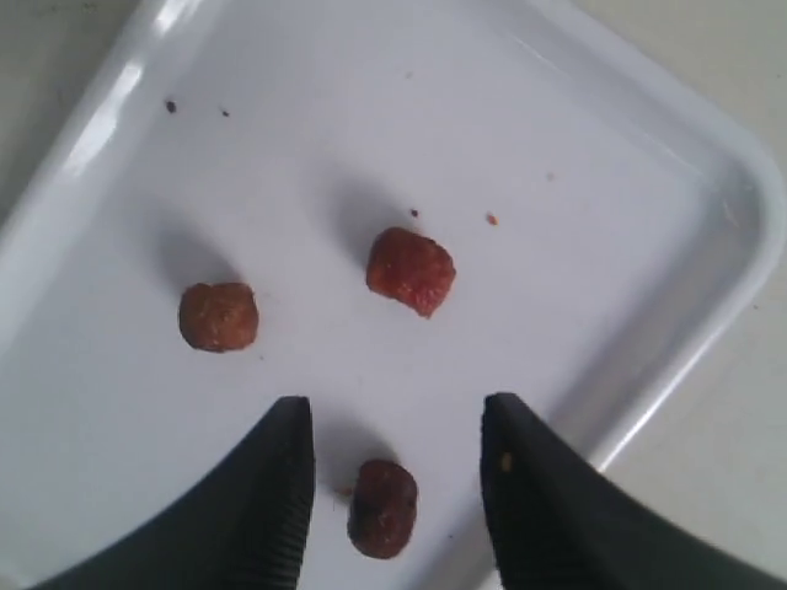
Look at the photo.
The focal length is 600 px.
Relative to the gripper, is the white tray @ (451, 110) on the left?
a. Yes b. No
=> b.
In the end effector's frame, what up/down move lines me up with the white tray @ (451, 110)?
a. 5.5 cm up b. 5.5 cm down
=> a.
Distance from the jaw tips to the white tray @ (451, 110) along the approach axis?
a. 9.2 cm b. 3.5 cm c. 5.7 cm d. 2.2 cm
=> a.
